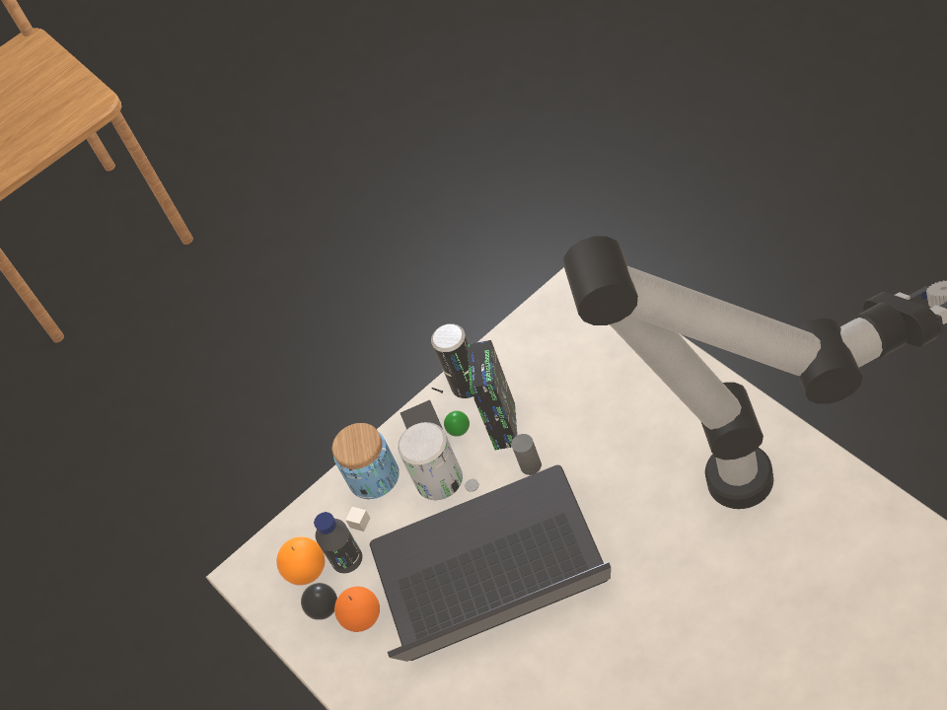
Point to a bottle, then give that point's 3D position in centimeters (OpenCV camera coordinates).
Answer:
(337, 543), at (-19.6, 27.3, 227.2)

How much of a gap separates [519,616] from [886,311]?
26.46 inches

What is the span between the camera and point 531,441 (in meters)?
2.32

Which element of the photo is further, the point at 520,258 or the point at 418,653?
the point at 520,258

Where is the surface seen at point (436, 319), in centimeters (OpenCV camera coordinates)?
(-8.1, -7.6, 342.5)

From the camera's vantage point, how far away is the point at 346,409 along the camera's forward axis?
131.38 inches

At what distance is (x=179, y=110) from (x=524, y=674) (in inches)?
90.78

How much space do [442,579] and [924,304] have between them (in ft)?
4.47

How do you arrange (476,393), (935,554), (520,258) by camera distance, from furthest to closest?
(520,258) → (476,393) → (935,554)

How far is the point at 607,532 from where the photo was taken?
7.453ft

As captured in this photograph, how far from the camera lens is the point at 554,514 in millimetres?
2297

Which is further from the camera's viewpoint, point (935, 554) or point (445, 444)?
point (445, 444)

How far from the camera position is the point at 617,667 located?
2.15 meters

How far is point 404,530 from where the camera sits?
7.681 feet

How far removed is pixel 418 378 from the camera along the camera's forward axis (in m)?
3.34

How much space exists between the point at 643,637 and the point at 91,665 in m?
1.39

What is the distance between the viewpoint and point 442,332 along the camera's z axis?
2.39 m

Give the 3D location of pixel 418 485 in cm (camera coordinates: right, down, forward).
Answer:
(-8.2, 19.6, 234.9)
